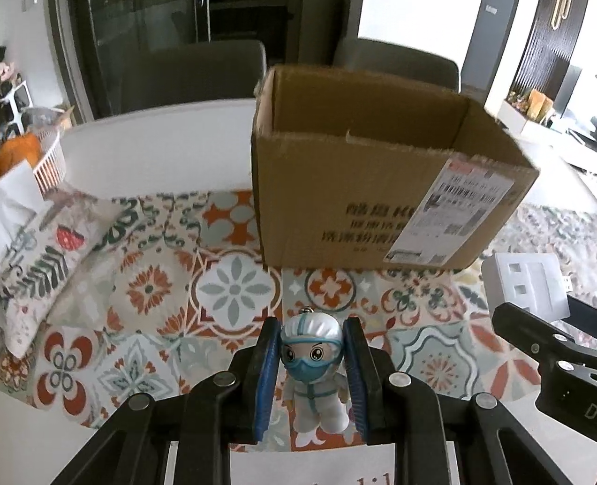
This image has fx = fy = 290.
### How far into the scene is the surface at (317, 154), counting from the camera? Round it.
18 centimetres

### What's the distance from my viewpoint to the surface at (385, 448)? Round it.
18 centimetres

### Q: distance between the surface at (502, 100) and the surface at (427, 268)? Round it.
285 centimetres

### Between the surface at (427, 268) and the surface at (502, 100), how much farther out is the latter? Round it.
171 centimetres

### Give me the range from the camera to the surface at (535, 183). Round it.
44 centimetres

